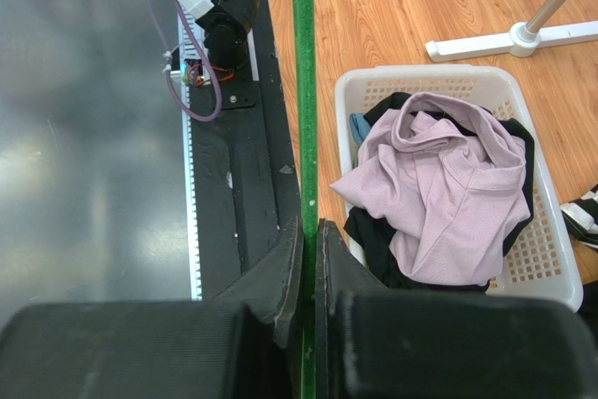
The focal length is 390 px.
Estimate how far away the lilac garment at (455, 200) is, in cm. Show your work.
Physical size ≈ 19.5 cm
Edge pixels: (366, 137), (505, 235)
Size in the image = √((505 - 366)² + (235 - 137)²) = 170 px
Distance = focal length · physical size / size in the image = 390 · 19.5 / 170 = 44.7 cm
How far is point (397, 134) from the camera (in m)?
0.467
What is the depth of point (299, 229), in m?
0.125
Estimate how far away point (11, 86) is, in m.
0.635
